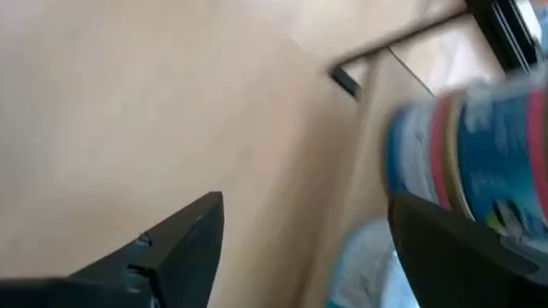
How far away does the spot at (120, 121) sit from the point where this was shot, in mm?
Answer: 155 millimeters
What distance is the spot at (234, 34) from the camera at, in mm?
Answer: 198 millimeters
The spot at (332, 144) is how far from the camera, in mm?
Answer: 237 millimeters
